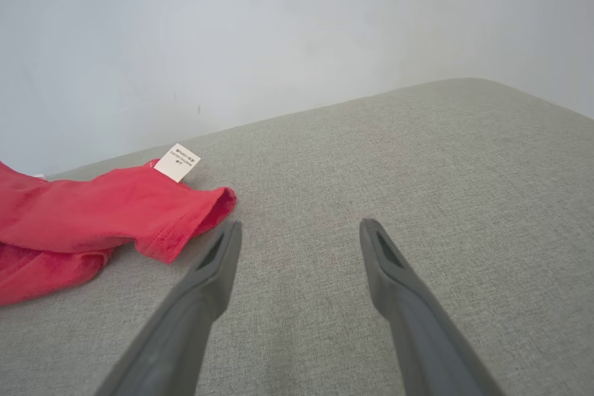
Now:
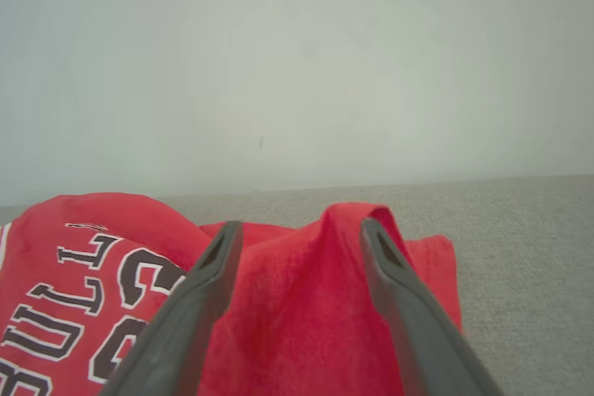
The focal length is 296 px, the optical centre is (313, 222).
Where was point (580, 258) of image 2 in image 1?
[390, 110]
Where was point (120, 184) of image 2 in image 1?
[78, 157]
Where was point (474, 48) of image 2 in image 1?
[336, 11]
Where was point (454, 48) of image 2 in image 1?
[322, 13]
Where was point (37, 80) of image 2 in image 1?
out of view
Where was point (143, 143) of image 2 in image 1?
[96, 116]
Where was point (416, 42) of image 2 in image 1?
[296, 10]
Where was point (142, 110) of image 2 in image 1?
[92, 87]
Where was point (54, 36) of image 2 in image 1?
[9, 32]
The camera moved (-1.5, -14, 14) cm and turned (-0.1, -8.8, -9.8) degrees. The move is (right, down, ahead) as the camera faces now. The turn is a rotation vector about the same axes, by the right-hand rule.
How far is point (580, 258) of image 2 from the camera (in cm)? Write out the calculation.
Match in image 1: (390, 110)
Lens distortion: too large to triangulate
Estimated depth ≈ 20.1 cm
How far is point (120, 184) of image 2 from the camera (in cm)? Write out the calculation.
Match in image 1: (78, 157)
Lens distortion: too large to triangulate
Estimated depth ≈ 51.9 cm
